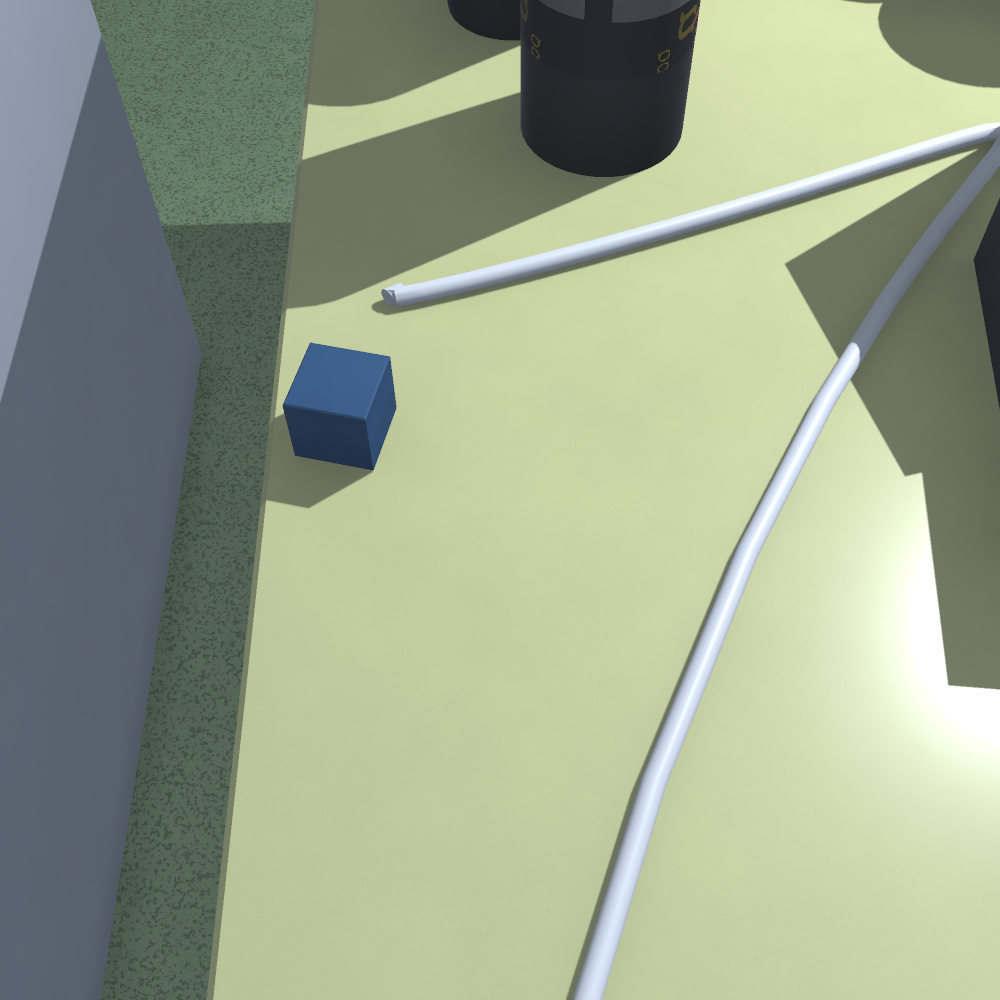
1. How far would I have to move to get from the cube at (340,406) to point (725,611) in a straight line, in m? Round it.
0.12 meters
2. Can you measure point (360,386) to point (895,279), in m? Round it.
0.18 meters
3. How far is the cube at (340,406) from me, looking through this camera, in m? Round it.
0.34 meters
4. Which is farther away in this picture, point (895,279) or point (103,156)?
Point (103,156)
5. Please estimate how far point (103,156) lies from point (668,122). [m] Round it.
0.76 meters
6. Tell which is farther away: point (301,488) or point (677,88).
Point (677,88)
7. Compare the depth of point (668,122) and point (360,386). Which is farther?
Point (668,122)
